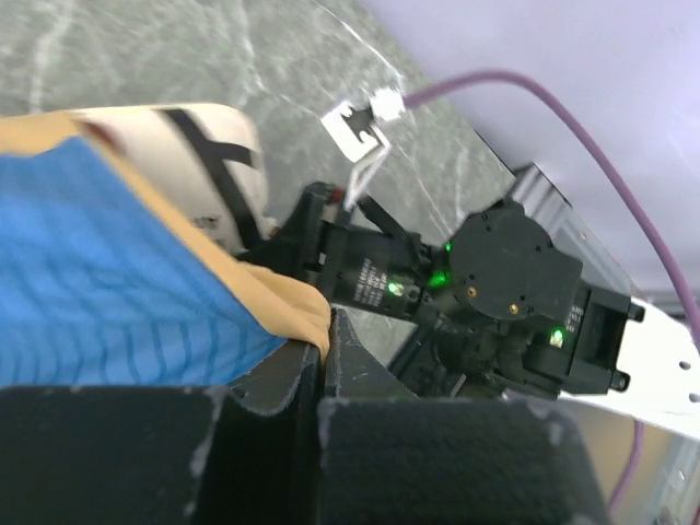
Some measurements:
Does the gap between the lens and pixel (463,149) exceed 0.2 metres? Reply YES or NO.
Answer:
YES
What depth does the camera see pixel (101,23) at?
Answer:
0.423 metres
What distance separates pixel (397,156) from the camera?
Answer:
0.538 metres
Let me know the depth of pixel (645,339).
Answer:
0.267 metres
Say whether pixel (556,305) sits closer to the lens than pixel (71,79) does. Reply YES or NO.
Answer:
YES
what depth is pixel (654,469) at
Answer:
0.659 metres
